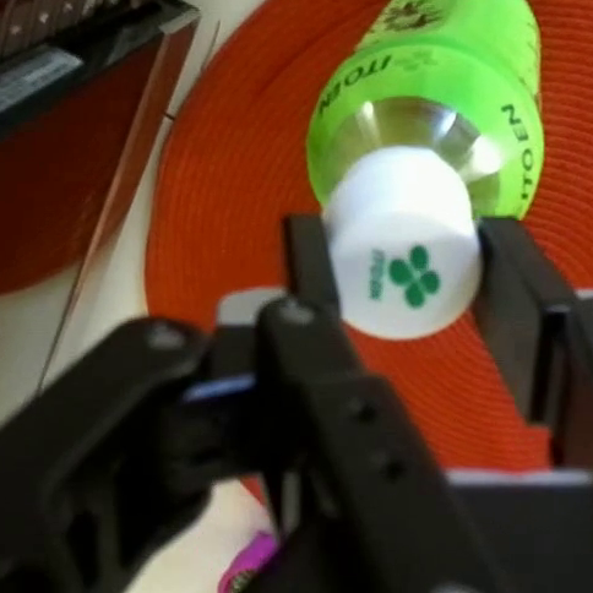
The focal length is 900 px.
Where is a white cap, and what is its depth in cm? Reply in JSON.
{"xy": [401, 216], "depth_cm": 15.7}
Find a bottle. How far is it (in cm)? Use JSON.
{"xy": [422, 136], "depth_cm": 18.5}
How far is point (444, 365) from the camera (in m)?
0.445
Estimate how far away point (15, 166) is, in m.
0.426
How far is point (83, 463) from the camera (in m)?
0.096
